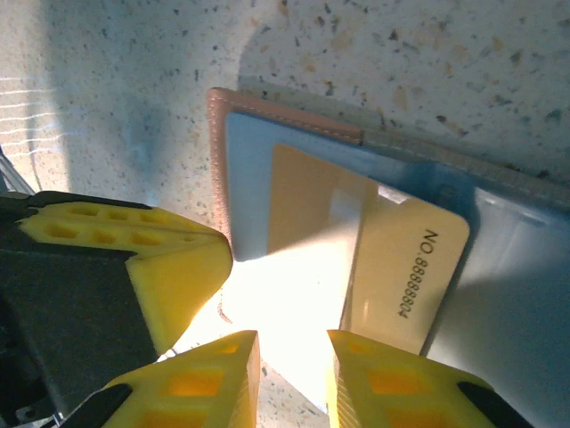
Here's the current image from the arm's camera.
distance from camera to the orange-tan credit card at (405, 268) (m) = 0.08
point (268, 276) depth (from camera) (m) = 0.12
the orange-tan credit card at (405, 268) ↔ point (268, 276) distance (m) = 0.06
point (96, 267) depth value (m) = 0.09
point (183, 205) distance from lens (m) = 0.16
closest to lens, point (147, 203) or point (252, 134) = point (252, 134)
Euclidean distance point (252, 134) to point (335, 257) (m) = 0.04
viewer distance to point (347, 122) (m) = 0.09
